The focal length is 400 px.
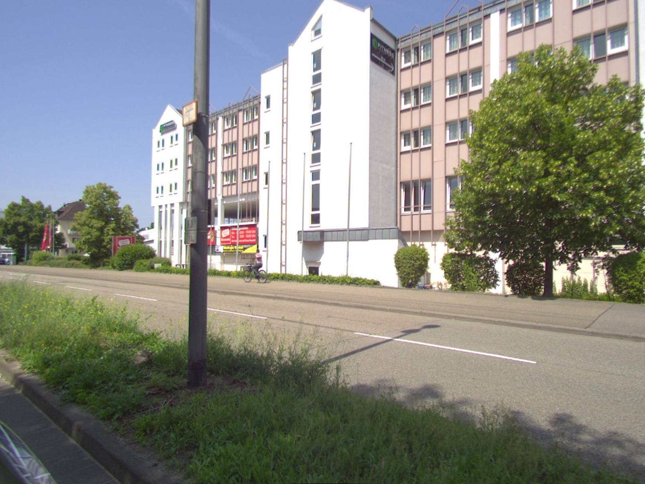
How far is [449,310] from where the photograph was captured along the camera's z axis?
1143cm

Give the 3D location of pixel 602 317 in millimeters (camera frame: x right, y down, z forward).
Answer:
(6912, 1814, 9825)

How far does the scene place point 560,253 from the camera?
1327 centimetres

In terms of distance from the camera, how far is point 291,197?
30.8 m

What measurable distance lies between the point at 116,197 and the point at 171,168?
7054mm

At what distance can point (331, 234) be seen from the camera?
91.4 feet

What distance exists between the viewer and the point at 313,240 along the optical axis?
28.0 metres

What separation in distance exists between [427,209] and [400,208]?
2641 mm

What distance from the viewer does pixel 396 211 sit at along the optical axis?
2832cm

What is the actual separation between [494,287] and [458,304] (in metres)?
3.63

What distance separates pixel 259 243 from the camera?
3316 cm

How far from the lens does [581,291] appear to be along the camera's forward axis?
21.1 metres

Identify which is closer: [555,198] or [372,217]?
[555,198]

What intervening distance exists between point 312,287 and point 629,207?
1251 centimetres

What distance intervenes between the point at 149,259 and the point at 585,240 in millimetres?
34455

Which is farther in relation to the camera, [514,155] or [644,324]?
[514,155]

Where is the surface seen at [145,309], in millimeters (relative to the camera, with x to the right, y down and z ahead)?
(-5099, 1900, 11693)

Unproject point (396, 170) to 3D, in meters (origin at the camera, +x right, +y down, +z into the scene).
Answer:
(5.23, -4.94, 28.44)

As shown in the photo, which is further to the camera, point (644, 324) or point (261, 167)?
point (261, 167)

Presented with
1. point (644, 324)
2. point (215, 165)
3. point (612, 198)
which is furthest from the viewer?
point (215, 165)

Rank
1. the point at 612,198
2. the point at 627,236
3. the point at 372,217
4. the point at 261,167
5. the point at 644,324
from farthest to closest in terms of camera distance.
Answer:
1. the point at 261,167
2. the point at 372,217
3. the point at 627,236
4. the point at 612,198
5. the point at 644,324

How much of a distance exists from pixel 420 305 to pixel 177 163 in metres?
42.5

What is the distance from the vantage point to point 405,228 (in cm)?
2782
